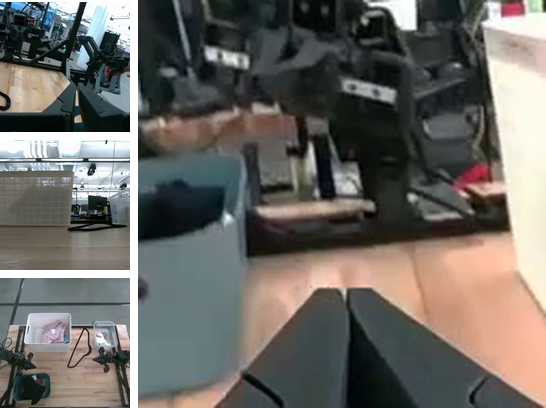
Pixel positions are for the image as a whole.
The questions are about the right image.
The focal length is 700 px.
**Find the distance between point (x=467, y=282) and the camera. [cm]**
It's about 62.7 cm away.

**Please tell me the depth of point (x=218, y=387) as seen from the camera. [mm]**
That's 492 mm.

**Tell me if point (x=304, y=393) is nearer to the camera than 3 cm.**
nope

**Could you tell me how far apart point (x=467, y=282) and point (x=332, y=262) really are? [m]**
I'd say 0.149 m.

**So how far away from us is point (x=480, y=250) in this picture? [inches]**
Approximately 27.5 in.

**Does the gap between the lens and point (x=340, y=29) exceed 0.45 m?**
yep

